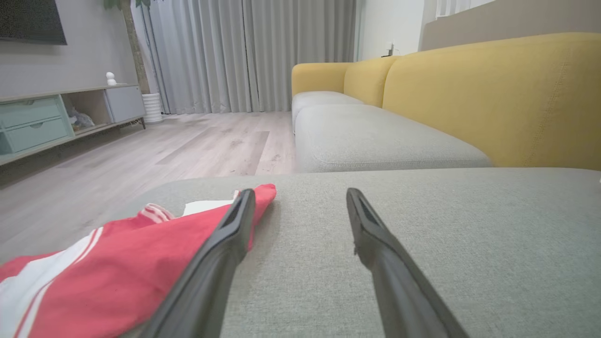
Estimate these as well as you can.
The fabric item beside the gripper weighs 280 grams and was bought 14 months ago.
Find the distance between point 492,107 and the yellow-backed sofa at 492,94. 0.042 m.
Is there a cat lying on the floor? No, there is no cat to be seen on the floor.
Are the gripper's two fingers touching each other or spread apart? Spread apart
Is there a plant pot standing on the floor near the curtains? Yes, there is
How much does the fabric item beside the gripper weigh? The fabric item weighs 280 grams.
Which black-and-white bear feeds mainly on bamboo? The giant panda feeds mainly on bamboo.
